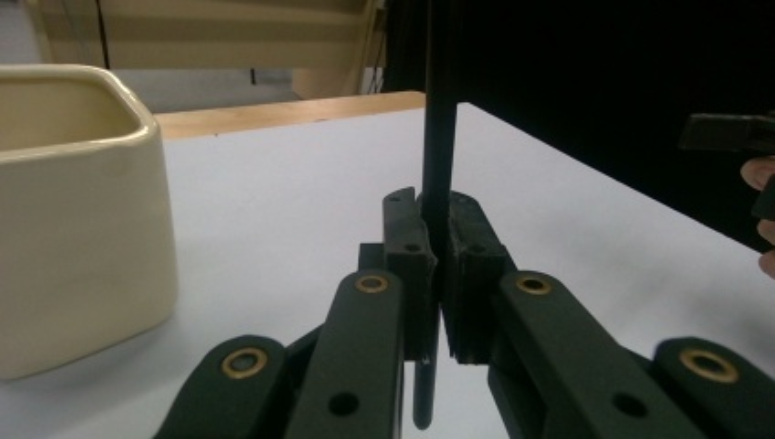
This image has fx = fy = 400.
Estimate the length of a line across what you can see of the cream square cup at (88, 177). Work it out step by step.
Actual size ≈ 13.0 cm
Edge pixels: (88, 68), (88, 353)
Apparent size = 353 - 68 = 285 px
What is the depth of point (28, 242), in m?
0.134
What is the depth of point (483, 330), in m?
0.083
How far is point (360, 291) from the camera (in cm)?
7.1
